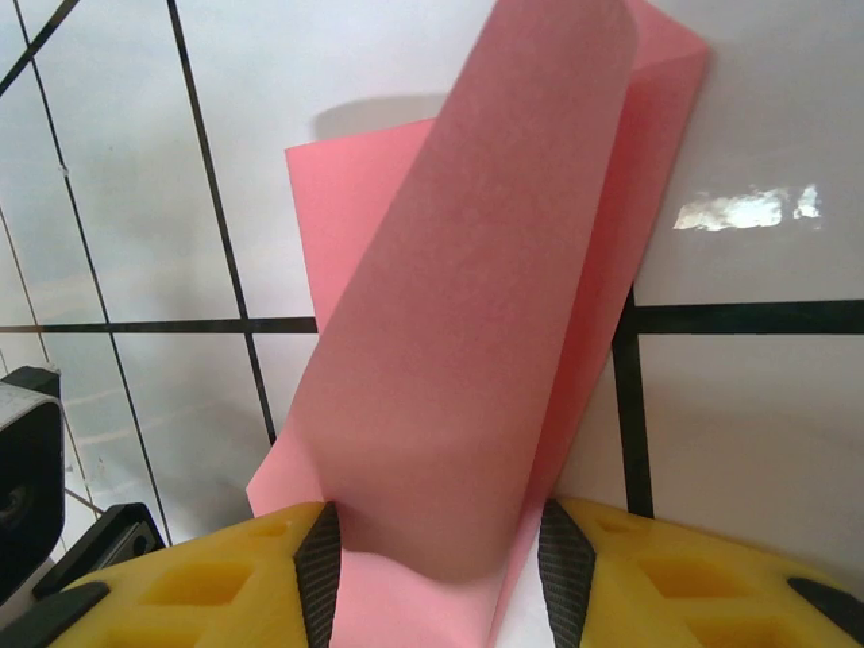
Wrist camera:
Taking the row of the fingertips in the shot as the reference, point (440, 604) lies below it.
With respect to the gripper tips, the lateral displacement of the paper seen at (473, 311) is 0.4 centimeters right.
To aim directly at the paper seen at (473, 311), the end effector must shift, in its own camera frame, up.
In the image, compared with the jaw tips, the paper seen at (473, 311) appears higher.
